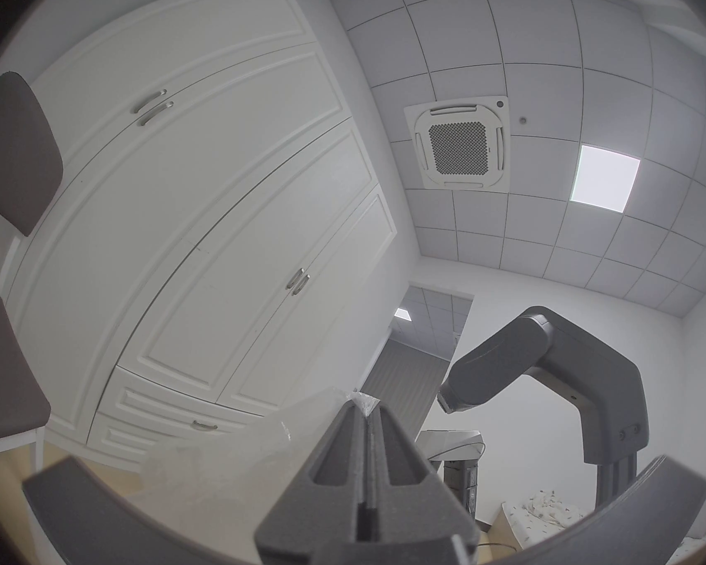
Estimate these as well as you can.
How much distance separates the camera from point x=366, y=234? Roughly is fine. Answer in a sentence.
Relative to the camera, point x=366, y=234 sits at a depth of 120 cm.

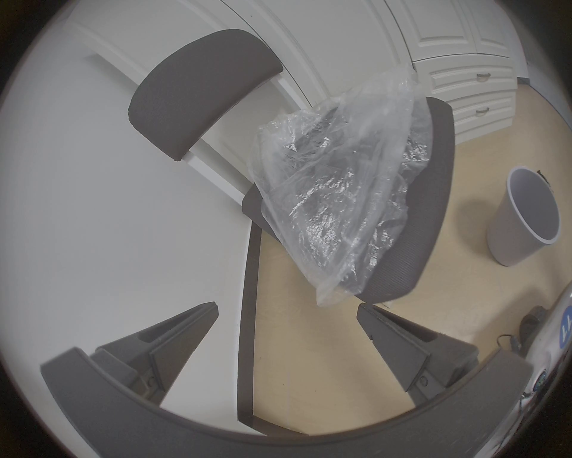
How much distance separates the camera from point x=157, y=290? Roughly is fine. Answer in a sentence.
Relative to the camera, point x=157, y=290 sits at a depth of 40 cm.

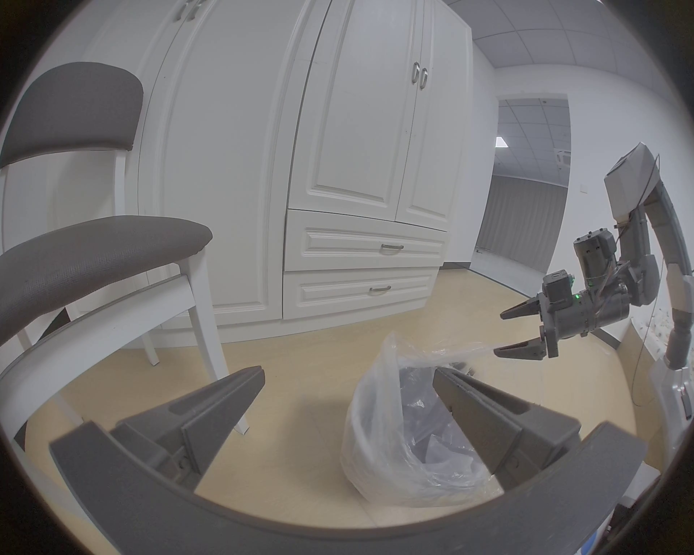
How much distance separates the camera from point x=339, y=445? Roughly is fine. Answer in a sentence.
Relative to the camera, point x=339, y=445 sits at a depth of 33 cm.

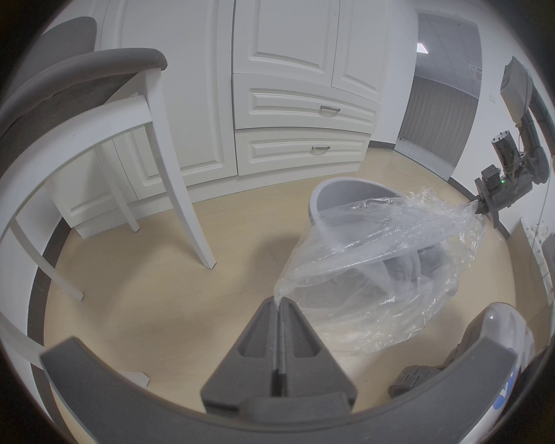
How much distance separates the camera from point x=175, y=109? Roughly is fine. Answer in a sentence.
Relative to the camera, point x=175, y=109 sits at a depth of 32 cm.

